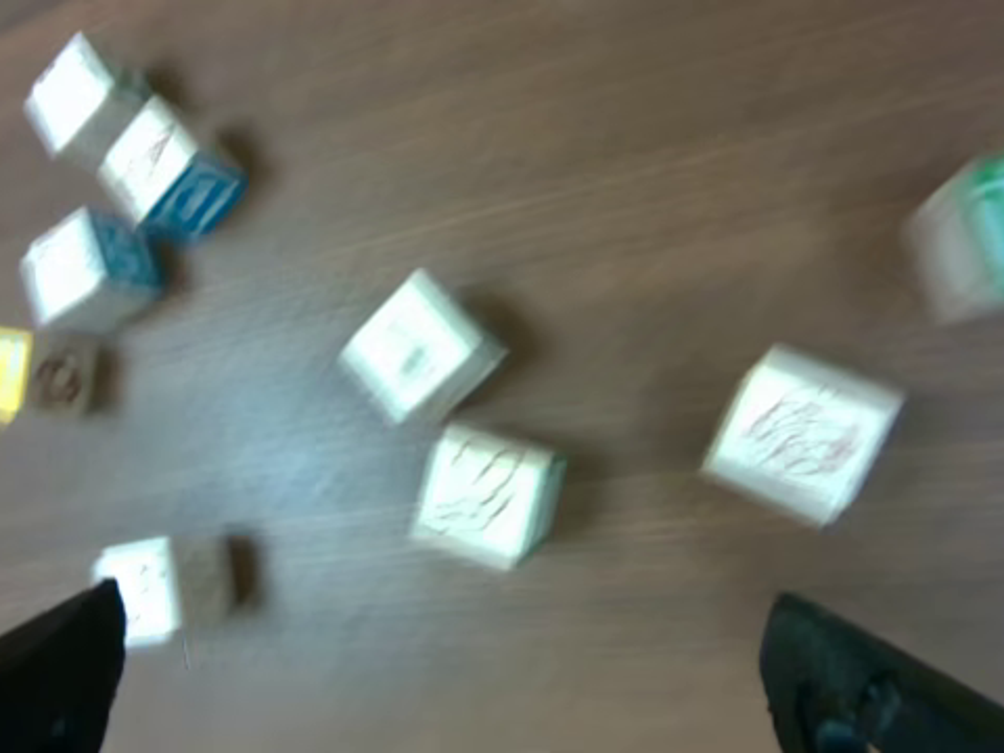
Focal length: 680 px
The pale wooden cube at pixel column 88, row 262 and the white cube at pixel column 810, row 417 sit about 23.2 centimetres from each other.
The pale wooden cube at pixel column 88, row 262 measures 4.6 centimetres across.
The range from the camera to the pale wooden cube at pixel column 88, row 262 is 23.9 centimetres.
